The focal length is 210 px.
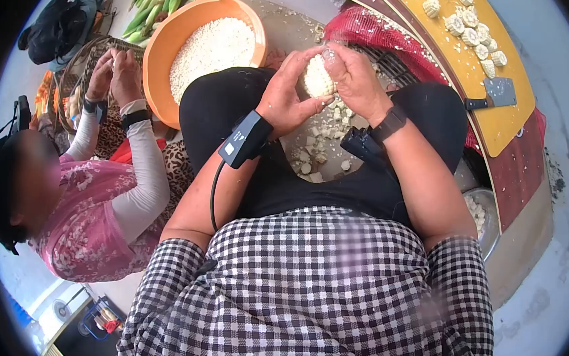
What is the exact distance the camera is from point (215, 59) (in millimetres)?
688

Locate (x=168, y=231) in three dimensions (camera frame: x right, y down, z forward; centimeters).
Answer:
(-18.9, 8.5, 28.4)

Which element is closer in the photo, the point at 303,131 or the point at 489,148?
the point at 489,148

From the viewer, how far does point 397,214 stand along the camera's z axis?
0.993 feet

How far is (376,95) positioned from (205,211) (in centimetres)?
27.8

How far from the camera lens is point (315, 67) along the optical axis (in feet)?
0.76

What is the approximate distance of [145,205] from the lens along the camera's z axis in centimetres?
32.7

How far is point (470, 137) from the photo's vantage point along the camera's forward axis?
407 mm

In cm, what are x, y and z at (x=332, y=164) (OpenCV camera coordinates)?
(17.9, -5.1, 75.3)

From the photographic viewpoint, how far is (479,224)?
0.67 metres

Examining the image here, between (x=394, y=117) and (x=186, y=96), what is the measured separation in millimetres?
320

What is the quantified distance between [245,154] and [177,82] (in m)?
0.74

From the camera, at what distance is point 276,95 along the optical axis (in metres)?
0.24

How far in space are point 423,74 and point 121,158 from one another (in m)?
0.93

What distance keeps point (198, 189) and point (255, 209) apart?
0.10 metres

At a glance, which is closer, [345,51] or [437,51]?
[345,51]

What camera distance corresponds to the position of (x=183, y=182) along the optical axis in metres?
0.41

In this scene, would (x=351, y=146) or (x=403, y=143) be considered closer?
(x=403, y=143)

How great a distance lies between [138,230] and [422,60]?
2.524 feet

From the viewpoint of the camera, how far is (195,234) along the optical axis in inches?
10.93

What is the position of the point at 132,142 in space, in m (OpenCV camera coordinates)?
(-0.309, -0.073, 0.325)

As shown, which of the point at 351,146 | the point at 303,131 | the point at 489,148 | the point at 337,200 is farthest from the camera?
the point at 303,131

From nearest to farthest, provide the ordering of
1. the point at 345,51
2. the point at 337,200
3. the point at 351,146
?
the point at 345,51 → the point at 351,146 → the point at 337,200
